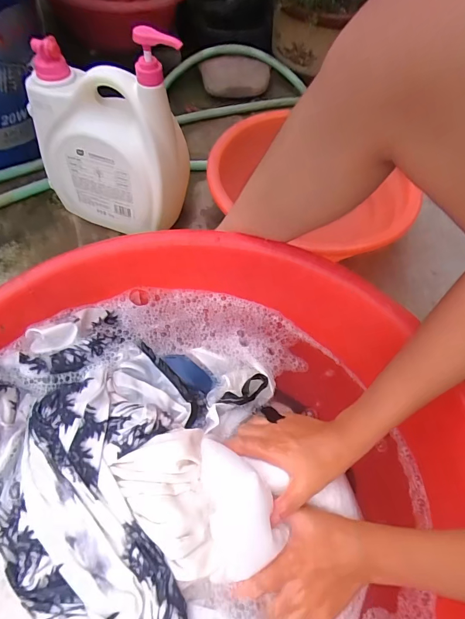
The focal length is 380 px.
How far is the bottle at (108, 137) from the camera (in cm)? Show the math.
Edge pixels: (139, 26), (138, 233)
Physical span: about 33.9 cm
Apparent span = sqrt((139 - 138)^2 + (233 - 26)^2) = 207 px
Depth = focal length * physical span / apparent span = 380 * 33.9 / 207 = 62.2 cm
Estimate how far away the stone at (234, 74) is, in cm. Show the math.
Edge pixels: (201, 77), (270, 77)
Physical span: about 18.0 cm
Apparent span = 270 - 201 = 69 px
Depth = focal length * physical span / apparent span = 380 * 18.0 / 69 = 99.1 cm
